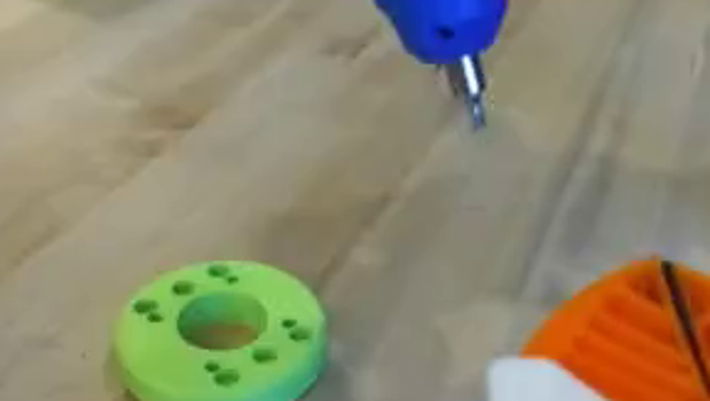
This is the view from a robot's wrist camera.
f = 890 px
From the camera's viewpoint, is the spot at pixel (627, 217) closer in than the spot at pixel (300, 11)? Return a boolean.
true
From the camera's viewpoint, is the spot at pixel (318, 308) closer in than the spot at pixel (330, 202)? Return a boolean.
true
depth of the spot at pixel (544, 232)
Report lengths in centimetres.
48.8
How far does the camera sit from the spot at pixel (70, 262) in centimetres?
45.2
